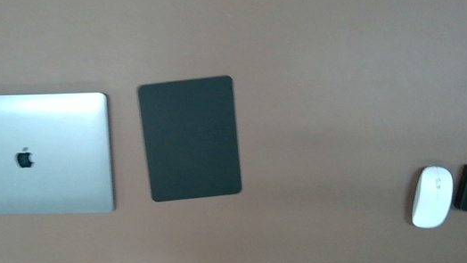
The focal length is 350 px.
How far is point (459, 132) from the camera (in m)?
0.604
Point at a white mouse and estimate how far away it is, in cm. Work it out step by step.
Position in the image: (435, 190)
Endpoints: (427, 227), (438, 167)
Size in pixels = √((438 − 427)² + (227 − 167)²) = 61 px
True size ≈ 11.0 cm
Depth = focal length × true size / size in pixels = 350 × 11.0 / 61 = 63.1 cm
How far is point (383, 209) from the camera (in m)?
0.629
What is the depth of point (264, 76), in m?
0.585
